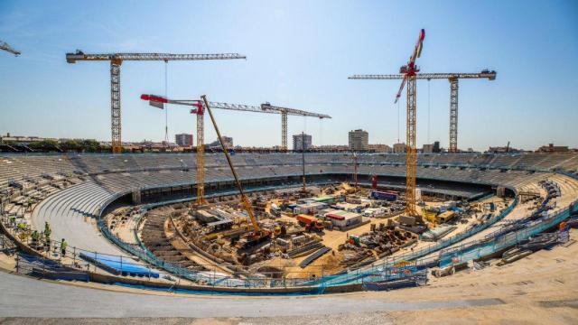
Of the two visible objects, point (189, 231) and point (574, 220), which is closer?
point (574, 220)

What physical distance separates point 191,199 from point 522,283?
1764 inches

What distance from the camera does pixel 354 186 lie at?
65750 mm

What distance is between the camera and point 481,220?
3356 centimetres

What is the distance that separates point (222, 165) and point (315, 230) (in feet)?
116

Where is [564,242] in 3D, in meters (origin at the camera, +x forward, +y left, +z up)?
(15.62, -16.06, -4.65)

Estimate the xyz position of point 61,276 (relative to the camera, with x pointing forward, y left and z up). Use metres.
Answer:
(11.90, 10.07, -5.06)

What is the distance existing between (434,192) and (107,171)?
6059 centimetres

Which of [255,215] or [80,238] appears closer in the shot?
[80,238]

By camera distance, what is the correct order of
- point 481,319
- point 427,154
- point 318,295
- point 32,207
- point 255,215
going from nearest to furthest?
point 481,319
point 318,295
point 32,207
point 255,215
point 427,154

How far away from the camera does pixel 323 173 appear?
7262 cm

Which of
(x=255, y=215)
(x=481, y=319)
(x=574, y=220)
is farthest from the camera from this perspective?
(x=255, y=215)

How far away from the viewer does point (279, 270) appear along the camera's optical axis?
901 inches

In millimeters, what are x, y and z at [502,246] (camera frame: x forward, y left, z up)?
(16312, -12980, -5131)

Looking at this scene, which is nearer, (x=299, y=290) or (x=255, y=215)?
(x=299, y=290)

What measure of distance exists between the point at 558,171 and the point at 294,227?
41.7m

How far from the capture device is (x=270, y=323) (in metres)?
8.92

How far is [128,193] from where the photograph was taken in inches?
1639

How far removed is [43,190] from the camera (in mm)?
29125

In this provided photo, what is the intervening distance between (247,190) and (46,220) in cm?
3548

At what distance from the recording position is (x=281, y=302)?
11102 mm

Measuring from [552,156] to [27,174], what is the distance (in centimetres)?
8136

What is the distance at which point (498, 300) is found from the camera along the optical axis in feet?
33.4
